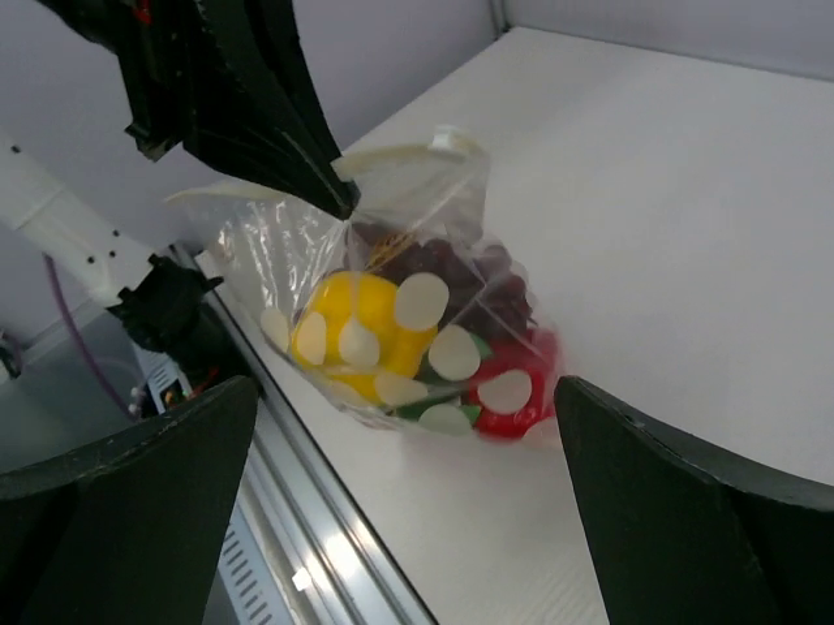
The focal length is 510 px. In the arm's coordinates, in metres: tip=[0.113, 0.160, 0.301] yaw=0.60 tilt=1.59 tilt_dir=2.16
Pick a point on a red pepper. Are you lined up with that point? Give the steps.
Red pepper: at (534, 357)
Spot straight below the gripper: (535, 606)
Offset right in the image ≈ 0.036 m
Offset up in the image ≈ 0.088 m
Image right, in the arm's axes = (cos(yaw), sin(yaw)) = (cos(0.60), sin(0.60)) = (0.825, 0.565)
Image up, in the arm's axes = (-sin(yaw), cos(yaw)) = (-0.565, 0.825)
Move = offset right × image right + offset up × image up = 0.036 × (0.825, 0.565) + 0.088 × (-0.565, 0.825) = (-0.020, 0.093) m
Target = tip + move = (0.113, 0.160) + (-0.020, 0.093) = (0.093, 0.253) m
Distance to move = √((-0.020)² + 0.093²) = 0.095 m
Lined up (within 0.02 m)? 0.095 ≥ 0.02, so no
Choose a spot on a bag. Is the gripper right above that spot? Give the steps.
Bag: at (400, 309)
Spot straight below the gripper: (535, 606)
Offset right in the image ≈ -0.022 m
Offset up in the image ≈ 0.087 m
Image right, in the arm's axes = (cos(yaw), sin(yaw)) = (cos(0.60), sin(0.60)) = (0.825, 0.565)
Image up, in the arm's axes = (-sin(yaw), cos(yaw)) = (-0.565, 0.825)
Move = offset right × image right + offset up × image up = -0.022 × (0.825, 0.565) + 0.087 × (-0.565, 0.825) = (-0.067, 0.059) m
Target = tip + move = (0.113, 0.160) + (-0.067, 0.059) = (0.046, 0.219) m
Distance to move = √((-0.067)² + 0.059²) = 0.089 m
Lined up (within 0.02 m)? 0.089 ≥ 0.02, so no
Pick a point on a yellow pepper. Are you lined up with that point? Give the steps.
Yellow pepper: at (348, 337)
Spot straight below the gripper: (535, 606)
Offset right in the image ≈ -0.052 m
Offset up in the image ≈ 0.082 m
Image right, in the arm's axes = (cos(yaw), sin(yaw)) = (cos(0.60), sin(0.60)) = (0.825, 0.565)
Image up, in the arm's axes = (-sin(yaw), cos(yaw)) = (-0.565, 0.825)
Move = offset right × image right + offset up × image up = -0.052 × (0.825, 0.565) + 0.082 × (-0.565, 0.825) = (-0.089, 0.038) m
Target = tip + move = (0.113, 0.160) + (-0.089, 0.038) = (0.024, 0.198) m
Distance to move = √((-0.089)² + 0.038²) = 0.097 m
Lined up (within 0.02 m)? 0.097 ≥ 0.02, so no
